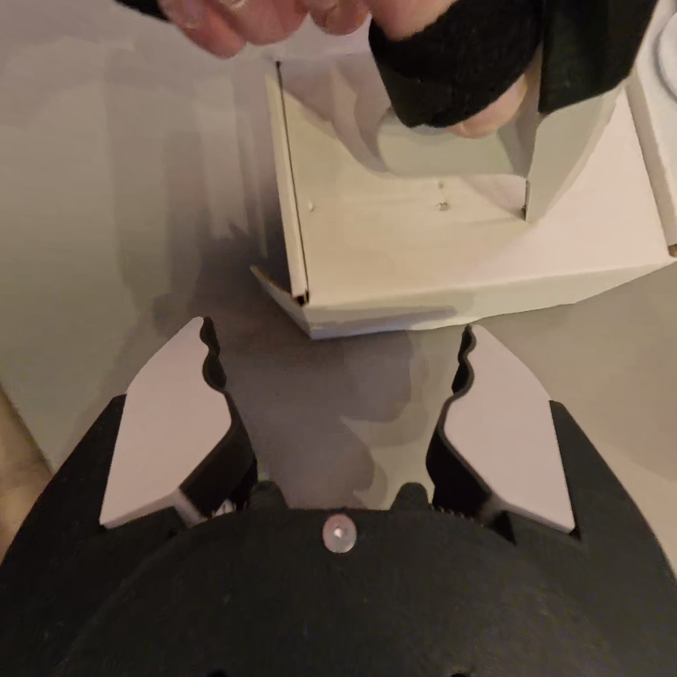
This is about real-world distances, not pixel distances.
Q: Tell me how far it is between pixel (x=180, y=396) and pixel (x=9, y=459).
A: 166 millimetres.
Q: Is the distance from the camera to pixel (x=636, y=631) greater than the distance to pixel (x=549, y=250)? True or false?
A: False.
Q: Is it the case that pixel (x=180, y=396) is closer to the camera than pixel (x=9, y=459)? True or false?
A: True.
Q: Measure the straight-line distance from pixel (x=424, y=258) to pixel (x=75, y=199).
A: 202 millimetres.
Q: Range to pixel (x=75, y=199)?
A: 166 millimetres.
